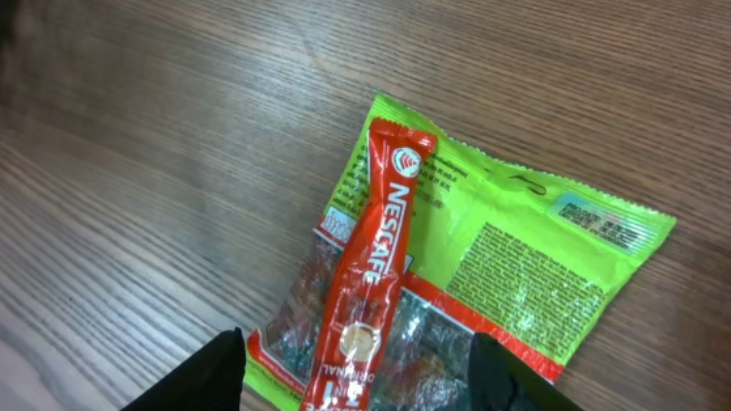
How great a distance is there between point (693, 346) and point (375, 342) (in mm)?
138

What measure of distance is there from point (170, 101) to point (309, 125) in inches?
3.73

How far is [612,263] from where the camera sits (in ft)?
0.622

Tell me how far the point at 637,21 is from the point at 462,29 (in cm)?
7.9

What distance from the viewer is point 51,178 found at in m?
0.281

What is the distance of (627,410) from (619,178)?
10.4 cm

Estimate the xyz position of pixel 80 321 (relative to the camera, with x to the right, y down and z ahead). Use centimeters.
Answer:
(-18.6, 7.5, 27.1)

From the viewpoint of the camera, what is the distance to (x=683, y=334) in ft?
0.617

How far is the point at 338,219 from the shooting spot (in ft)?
0.677

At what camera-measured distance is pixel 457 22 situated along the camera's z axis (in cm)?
21.6

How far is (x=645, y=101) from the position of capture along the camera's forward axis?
19.4 cm

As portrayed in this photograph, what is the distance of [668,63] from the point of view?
7.56 inches

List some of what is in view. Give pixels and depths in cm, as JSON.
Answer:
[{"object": "green packet", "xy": [531, 263], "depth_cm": 19.4}, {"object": "red stick", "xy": [366, 276], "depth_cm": 18.8}]

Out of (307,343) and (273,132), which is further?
(273,132)

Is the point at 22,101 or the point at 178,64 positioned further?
the point at 22,101

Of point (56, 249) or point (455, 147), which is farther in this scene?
point (56, 249)

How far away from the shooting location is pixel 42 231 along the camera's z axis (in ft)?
0.923

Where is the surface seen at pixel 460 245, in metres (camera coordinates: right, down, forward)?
(0.045, 0.019, 0.200)
